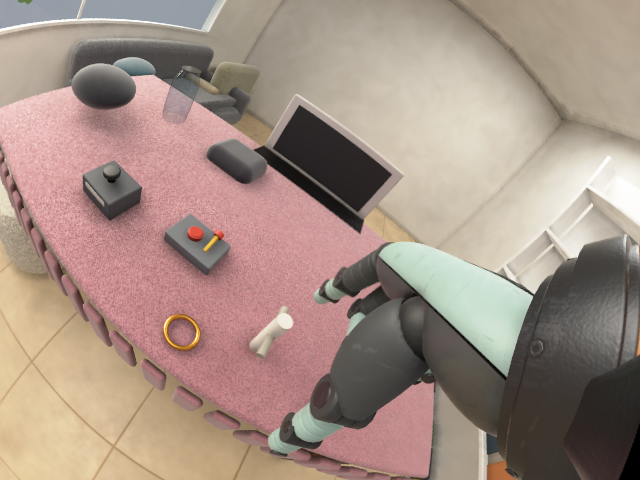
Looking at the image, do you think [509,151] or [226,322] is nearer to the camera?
[226,322]

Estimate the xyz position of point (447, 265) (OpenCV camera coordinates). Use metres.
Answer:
(0.041, 0.008, 0.074)

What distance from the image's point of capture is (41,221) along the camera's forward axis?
286 mm

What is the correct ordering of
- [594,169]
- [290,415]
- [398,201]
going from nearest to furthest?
[290,415]
[594,169]
[398,201]

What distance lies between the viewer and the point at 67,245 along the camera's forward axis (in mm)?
313

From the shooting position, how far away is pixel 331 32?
2366mm

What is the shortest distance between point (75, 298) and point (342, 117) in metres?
3.21

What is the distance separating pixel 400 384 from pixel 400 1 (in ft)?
11.75

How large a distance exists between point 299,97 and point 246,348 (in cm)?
88.1

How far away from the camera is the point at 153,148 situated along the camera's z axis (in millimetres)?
621

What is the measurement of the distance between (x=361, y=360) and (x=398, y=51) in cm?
333.5

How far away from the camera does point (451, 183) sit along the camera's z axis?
2964 millimetres

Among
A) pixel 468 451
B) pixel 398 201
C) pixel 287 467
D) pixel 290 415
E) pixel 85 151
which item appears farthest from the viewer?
pixel 398 201

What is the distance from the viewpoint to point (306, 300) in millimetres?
607

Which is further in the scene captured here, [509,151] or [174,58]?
[509,151]

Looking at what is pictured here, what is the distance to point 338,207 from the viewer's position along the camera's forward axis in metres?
1.02

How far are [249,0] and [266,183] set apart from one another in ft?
9.08

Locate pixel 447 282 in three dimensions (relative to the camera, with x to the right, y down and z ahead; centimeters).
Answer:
(3.7, 1.2, 6.6)

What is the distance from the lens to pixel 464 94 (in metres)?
2.34

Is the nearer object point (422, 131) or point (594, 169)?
point (594, 169)

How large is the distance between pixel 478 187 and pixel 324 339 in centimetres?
327.9

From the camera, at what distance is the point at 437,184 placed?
3.03 metres

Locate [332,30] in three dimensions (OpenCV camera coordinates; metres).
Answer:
(0.155, -2.604, 2.349)
